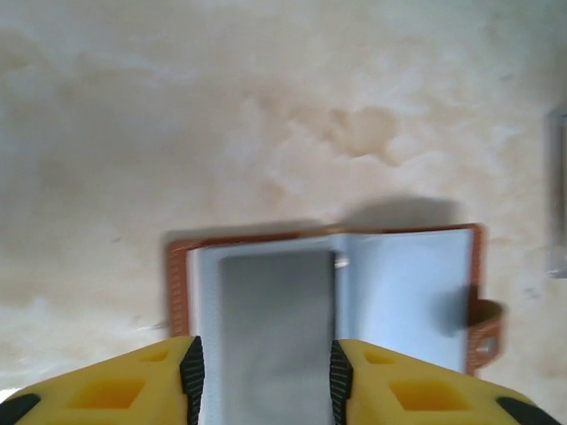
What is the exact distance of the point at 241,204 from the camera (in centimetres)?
16.5

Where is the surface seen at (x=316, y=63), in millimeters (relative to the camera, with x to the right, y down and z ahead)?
(15, -67, 176)

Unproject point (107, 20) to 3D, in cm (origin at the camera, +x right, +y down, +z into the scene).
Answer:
(-6.4, -7.0, 13.8)

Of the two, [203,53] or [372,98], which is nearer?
[203,53]

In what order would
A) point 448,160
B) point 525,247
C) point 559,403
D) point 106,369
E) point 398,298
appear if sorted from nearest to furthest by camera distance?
point 106,369
point 398,298
point 448,160
point 525,247
point 559,403

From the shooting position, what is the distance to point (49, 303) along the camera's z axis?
135 millimetres

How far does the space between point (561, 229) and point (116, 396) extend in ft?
0.95

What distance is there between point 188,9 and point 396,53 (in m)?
0.10

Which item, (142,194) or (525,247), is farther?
(525,247)

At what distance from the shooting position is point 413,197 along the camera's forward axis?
0.676ft

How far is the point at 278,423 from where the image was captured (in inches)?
6.50

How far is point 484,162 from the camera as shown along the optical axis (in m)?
0.23

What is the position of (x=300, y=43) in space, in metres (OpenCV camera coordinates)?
(0.007, -0.074, 0.172)

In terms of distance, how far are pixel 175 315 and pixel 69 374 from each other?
0.09 m

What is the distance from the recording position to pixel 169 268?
0.501 feet

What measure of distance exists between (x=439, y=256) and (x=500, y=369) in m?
0.12

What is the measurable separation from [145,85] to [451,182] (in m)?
0.17

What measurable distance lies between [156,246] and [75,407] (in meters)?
0.09

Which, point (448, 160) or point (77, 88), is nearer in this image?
point (77, 88)

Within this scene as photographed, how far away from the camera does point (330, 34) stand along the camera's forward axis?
17.8cm

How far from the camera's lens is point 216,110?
0.517 ft

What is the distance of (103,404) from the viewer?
0.07 meters

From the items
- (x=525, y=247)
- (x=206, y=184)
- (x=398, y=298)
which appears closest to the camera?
(x=206, y=184)
